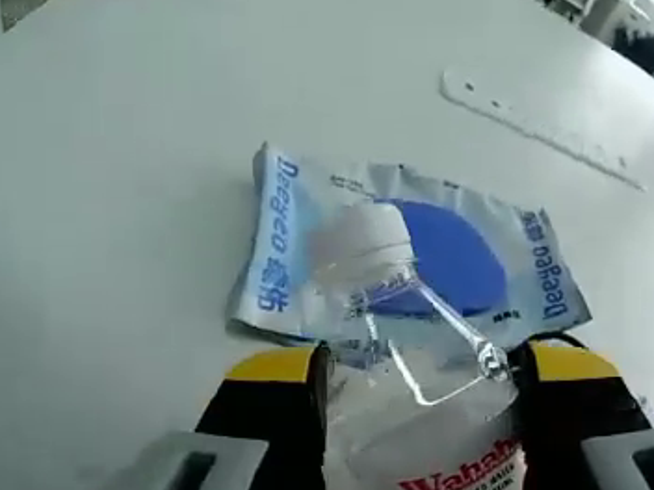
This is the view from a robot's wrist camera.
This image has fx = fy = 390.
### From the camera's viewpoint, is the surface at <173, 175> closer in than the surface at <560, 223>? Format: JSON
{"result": true}

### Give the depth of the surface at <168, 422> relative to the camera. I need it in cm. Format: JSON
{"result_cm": 16.5}

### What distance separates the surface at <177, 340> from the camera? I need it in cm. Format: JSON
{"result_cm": 18.7}

